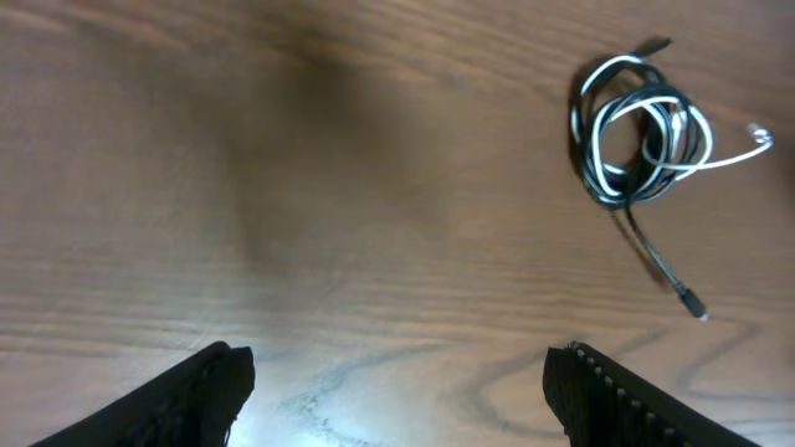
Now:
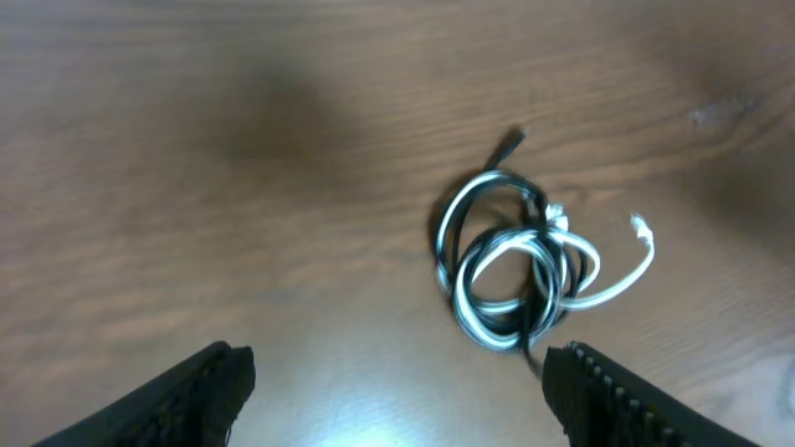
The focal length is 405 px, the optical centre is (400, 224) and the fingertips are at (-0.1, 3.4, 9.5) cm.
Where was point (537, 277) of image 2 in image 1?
[644, 152]
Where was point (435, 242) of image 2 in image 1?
[577, 92]
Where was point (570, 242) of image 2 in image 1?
[691, 114]
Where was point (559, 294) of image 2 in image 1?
[670, 159]
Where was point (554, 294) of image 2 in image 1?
[665, 159]
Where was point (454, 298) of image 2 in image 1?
[586, 143]
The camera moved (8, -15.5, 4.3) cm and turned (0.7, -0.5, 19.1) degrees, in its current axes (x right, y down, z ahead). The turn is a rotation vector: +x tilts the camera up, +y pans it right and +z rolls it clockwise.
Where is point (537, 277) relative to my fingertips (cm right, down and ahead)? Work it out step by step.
In image 1: (644, 152)
Lens distortion: small
Without the rotation = (644, 152) rotated by (-0.7, 0.5, -19.1) degrees = (612, 80)
Disparity in y = 80 - 277 = -197 px
Pixels from centre = 80 - 224 = -144 px
Depth = (focal length * move down - pixels from centre * move ahead) / disparity = (405 * (-15.5) - (-144) * 4.3) / (-197) = (-6277.5 - (-619.2)) / (-197) = -5658.3 / (-197) = 28.7 cm
Right of the camera = (x - centre x) * depth / focal length = (537 - 400) * 28.7 / 405 = 9.7 cm
Down from the camera = (y - centre y) * depth / focal length = (277 - 224) * 28.7 / 405 = 3.8 cm
Offset = (right, down, depth) - fingertips = (9.7, 3.8, 28.7) - (-0.1, 3.4, 9.5) = (9.8, 0.4, 19.2) cm
If I closed now, would that point be between the fingertips? no
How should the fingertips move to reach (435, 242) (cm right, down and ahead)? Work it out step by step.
In image 1: (577, 92)
Lens distortion: small
Without the rotation = (577, 92) rotated by (-0.7, 0.5, -19.1) degrees = (528, 46)
Disparity in y = 46 - 242 = -196 px
Pixels from centre = 46 - 224 = -178 px
Depth = (focal length * move down - pixels from centre * move ahead) / disparity = (405 * (-15.5) - (-178) * 4.3) / (-196) = (-6277.5 - (-765.4)) / (-196) = -5512.1 / (-196) = 28.1 cm
Right of the camera = (x - centre x) * depth / focal length = (435 - 400) * 28.1 / 405 = 2.4 cm
Down from the camera = (y - centre y) * depth / focal length = (242 - 224) * 28.1 / 405 = 1.2 cm
Offset = (right, down, depth) - fingertips = (2.4, 1.2, 28.1) - (-0.1, 3.4, 9.5) = (2.5, -2.2, 18.6) cm
If I closed now, would that point be between the fingertips? no
